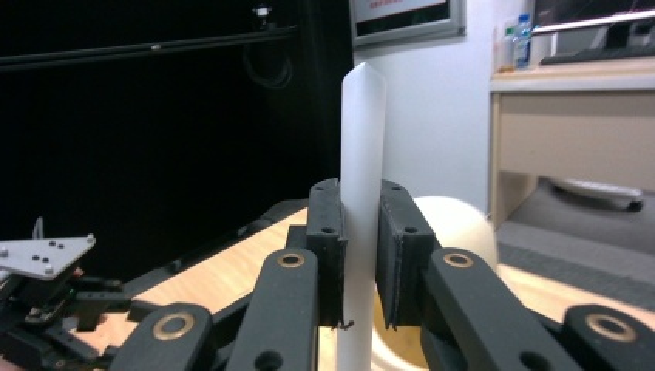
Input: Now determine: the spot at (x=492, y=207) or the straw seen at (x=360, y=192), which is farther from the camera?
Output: Farther: the spot at (x=492, y=207)
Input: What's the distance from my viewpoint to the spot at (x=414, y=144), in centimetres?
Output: Depth: 175.3 cm.
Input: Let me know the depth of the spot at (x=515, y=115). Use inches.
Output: Close to 53.4 in.
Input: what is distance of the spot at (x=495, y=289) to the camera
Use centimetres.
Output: Close to 6.1 cm.
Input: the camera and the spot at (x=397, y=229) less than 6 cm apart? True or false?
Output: False
